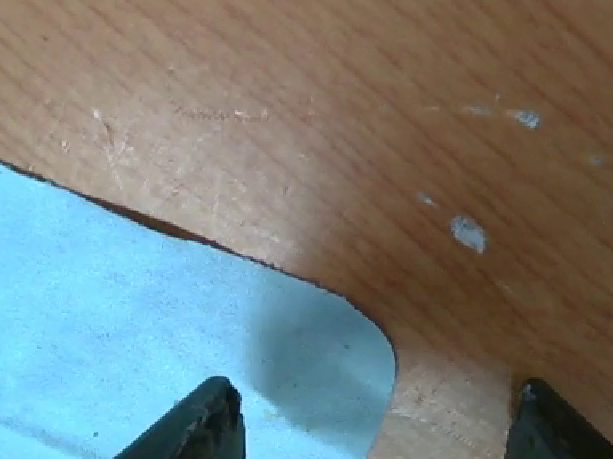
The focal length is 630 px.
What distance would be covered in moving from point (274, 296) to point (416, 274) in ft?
0.076

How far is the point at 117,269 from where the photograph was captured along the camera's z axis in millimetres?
108

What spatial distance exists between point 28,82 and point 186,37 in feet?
0.093

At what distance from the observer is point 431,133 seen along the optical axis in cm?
8.5

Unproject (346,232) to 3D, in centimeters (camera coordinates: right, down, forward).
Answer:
(0.6, 0.0, 9.4)

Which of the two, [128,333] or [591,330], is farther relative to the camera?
[128,333]

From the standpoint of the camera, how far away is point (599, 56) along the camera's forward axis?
7.6cm

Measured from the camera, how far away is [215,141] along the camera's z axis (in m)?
0.095

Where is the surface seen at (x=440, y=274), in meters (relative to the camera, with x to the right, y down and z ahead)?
(0.020, 0.007, 0.092)

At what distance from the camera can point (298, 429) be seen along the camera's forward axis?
4.27 inches

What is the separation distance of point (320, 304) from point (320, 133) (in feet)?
0.089

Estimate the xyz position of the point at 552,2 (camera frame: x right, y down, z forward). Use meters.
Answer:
(0.031, -0.029, 0.075)

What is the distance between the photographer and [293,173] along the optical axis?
0.093 meters

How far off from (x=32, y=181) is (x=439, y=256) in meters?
0.067

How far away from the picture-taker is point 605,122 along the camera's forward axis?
78 mm

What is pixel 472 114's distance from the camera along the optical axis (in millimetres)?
83

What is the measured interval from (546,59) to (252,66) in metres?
0.041

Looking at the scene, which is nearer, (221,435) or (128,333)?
(221,435)

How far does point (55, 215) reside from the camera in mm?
107

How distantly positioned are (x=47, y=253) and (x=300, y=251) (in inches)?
1.76
